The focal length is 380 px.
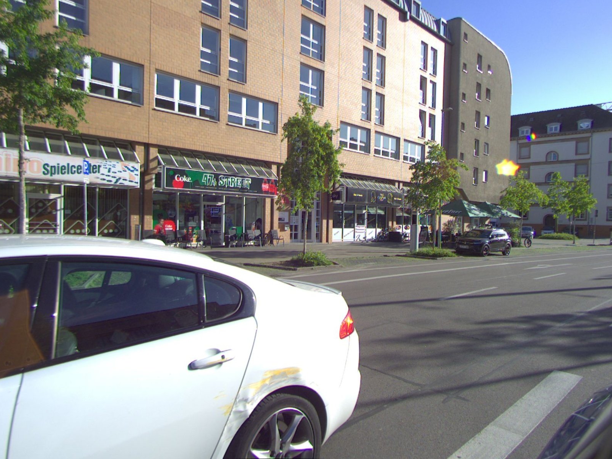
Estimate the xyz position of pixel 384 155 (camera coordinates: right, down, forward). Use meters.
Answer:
(5.86, -5.35, 28.91)

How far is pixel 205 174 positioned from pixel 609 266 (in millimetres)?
17942

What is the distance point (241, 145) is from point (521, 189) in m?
23.1

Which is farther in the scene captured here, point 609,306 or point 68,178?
point 68,178

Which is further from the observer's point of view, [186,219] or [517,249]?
[517,249]

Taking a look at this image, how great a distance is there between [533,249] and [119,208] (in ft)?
88.0

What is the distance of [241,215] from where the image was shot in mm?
21218

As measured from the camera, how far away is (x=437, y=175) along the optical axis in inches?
895

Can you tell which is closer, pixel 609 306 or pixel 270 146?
pixel 609 306

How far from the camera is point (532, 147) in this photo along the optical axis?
207ft

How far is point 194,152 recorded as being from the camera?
18939 millimetres

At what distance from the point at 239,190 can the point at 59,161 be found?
8.12 meters

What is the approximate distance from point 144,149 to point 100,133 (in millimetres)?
2001

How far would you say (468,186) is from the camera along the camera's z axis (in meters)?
37.4

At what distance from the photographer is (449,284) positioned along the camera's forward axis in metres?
10.5

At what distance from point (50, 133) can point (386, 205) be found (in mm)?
23505

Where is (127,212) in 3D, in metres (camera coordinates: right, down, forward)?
(-8.08, -0.73, 16.65)

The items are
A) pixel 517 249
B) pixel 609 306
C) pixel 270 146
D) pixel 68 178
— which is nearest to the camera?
pixel 609 306

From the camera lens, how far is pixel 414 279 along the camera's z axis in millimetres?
11767

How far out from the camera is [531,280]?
11.8 metres

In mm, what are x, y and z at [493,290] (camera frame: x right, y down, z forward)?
(4583, 1431, 9698)

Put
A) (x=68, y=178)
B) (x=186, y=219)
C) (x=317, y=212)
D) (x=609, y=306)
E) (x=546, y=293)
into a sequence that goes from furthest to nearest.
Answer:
(x=317, y=212), (x=186, y=219), (x=68, y=178), (x=546, y=293), (x=609, y=306)

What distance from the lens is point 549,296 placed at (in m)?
8.91
